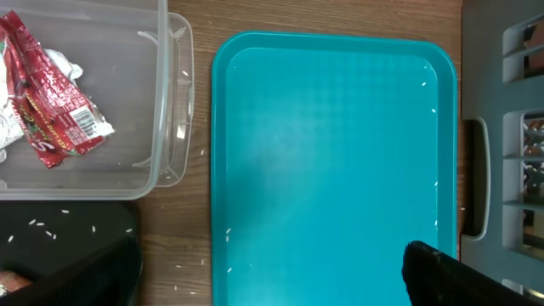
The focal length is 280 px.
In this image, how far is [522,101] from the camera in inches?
11.69

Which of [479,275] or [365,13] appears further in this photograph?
[365,13]

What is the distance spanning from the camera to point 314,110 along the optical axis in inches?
13.06

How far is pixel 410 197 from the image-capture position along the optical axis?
1.157 feet

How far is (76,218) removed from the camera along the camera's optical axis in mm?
290

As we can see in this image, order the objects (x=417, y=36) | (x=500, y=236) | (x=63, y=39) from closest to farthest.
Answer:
1. (x=63, y=39)
2. (x=500, y=236)
3. (x=417, y=36)

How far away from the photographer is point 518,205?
30.2cm

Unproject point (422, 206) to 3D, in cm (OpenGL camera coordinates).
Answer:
(19.3, -6.9, -35.5)

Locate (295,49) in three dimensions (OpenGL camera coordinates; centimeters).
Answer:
(2.7, 12.4, -32.7)

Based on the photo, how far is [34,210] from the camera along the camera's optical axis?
0.932 feet

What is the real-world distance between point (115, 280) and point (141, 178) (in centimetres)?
23.9

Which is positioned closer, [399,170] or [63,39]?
[63,39]

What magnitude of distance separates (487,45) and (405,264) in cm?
36.8

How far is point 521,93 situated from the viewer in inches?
11.73

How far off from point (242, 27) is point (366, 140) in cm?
20.1

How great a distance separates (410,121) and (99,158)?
0.371m

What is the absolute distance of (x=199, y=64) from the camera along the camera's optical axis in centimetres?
31.2

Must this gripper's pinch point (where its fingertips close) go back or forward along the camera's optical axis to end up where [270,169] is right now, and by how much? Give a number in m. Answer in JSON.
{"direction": "forward", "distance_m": 0.228}

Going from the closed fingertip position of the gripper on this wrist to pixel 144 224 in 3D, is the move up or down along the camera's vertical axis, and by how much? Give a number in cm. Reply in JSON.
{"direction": "down", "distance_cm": 4.5}

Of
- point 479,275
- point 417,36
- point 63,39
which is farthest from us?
point 417,36

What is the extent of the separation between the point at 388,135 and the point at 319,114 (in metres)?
0.095

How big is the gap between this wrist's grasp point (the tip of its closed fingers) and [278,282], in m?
0.260

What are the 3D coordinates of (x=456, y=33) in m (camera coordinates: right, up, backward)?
(0.248, 0.162, -0.368)

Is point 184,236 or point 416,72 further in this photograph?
point 416,72

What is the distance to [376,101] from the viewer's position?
345mm

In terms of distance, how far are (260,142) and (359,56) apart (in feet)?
0.537

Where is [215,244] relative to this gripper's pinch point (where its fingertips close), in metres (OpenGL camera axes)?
(-0.063, -0.067, -0.212)
